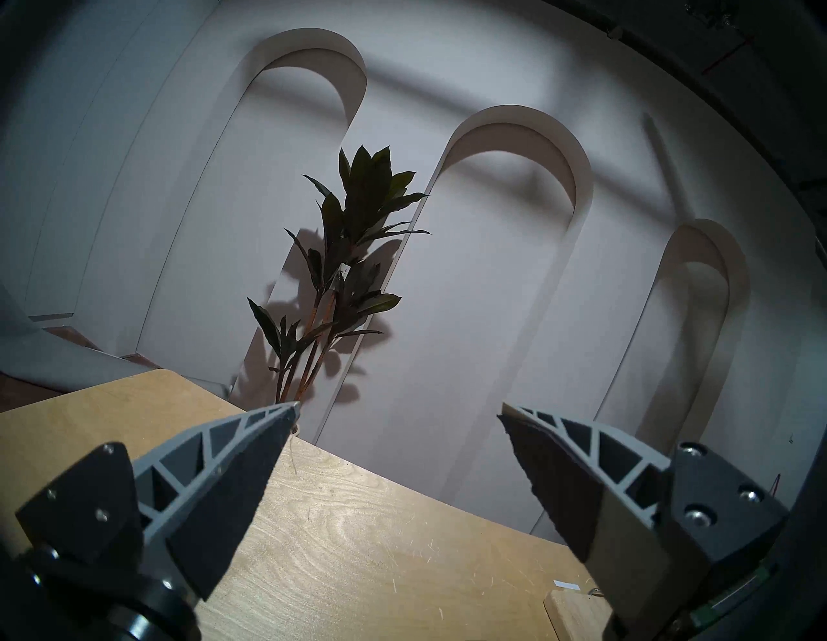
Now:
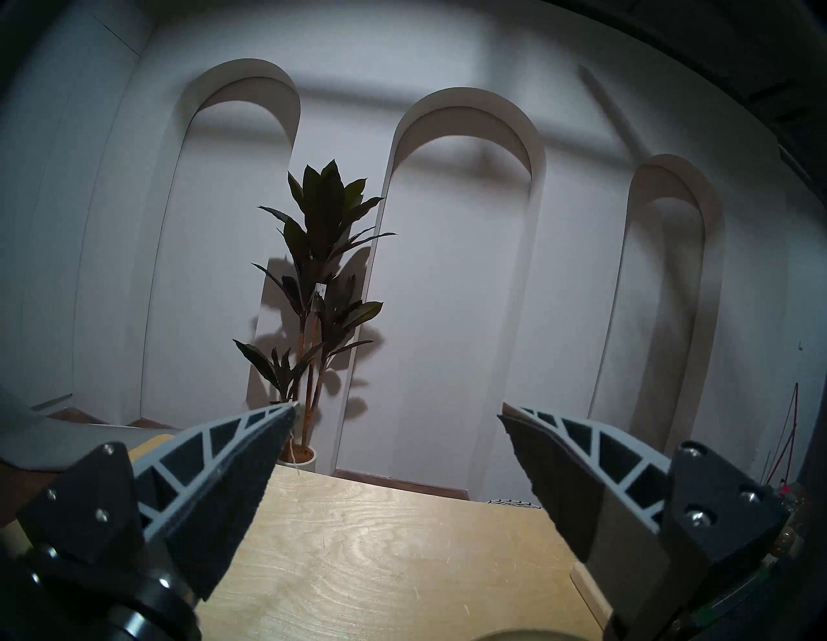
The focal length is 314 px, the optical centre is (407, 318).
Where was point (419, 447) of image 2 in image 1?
[400, 448]
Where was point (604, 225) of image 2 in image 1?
[634, 274]
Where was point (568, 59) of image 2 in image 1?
[635, 105]
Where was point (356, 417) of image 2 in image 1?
[346, 403]
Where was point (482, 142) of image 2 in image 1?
[534, 165]
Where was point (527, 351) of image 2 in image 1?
[530, 379]
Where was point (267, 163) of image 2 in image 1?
[321, 135]
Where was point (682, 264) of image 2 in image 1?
[700, 330]
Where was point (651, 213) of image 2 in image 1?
[681, 273]
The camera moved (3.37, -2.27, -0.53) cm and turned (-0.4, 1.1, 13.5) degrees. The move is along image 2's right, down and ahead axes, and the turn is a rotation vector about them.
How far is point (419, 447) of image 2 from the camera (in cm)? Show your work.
In image 1: (400, 448)
Lens distortion: small
Corrected for the turn = (400, 448) rotated by (0.4, -1.1, -13.5) degrees = (424, 444)
Shift in x = 424 - 419 = 5 px, too small to triangulate
Depth ≈ 178.5 cm
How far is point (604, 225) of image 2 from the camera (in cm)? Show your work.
In image 1: (634, 274)
Lens distortion: too large to triangulate
Depth ≈ 155.9 cm
